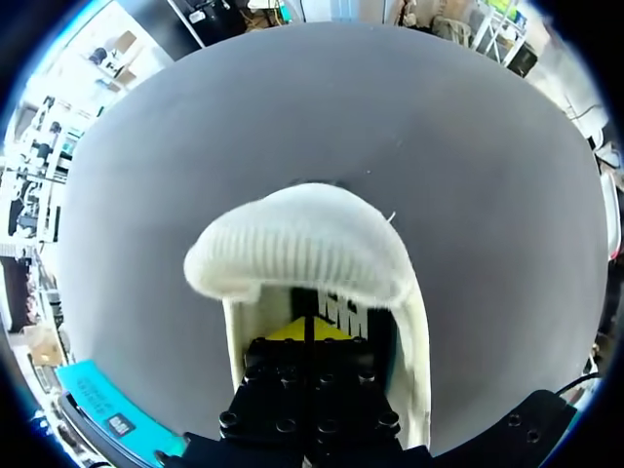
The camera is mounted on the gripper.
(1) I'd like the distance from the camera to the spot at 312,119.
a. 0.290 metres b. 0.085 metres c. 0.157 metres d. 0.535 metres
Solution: c
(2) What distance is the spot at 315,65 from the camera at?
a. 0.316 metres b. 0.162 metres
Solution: b
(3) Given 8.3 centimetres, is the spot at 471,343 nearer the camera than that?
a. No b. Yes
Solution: a
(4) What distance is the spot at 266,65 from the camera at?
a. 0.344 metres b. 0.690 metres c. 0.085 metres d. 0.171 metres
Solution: d
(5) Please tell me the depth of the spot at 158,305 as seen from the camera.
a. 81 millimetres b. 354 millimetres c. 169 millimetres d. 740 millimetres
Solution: c
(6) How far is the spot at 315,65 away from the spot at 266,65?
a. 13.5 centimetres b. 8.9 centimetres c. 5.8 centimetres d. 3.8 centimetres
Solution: c
